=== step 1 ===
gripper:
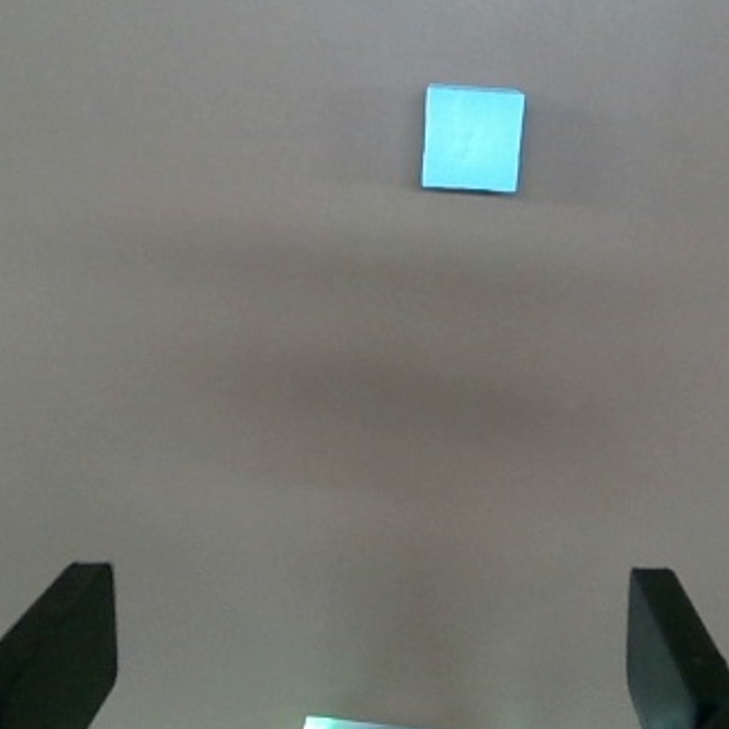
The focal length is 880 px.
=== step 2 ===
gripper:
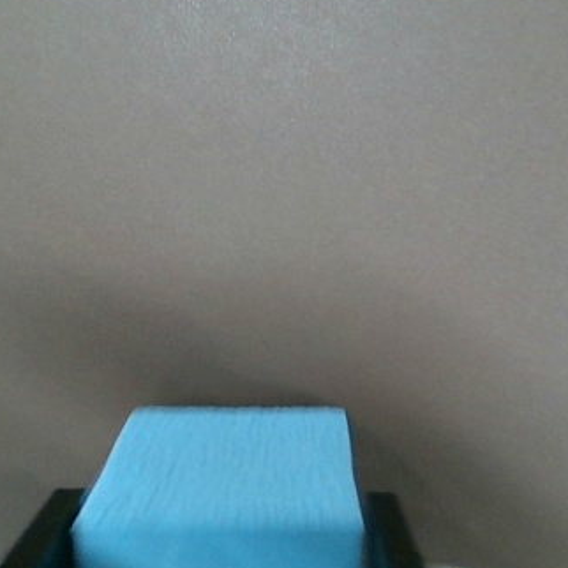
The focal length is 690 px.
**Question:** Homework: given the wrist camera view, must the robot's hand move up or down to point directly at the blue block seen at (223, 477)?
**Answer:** Up.

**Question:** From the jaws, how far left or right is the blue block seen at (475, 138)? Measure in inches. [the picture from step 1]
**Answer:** 1.5 inches to the right.

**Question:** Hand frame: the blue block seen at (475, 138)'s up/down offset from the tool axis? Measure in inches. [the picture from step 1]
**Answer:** 4.0 inches up.

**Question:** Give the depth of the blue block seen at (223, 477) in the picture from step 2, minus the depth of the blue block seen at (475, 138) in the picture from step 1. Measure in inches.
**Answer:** -15.2 inches.

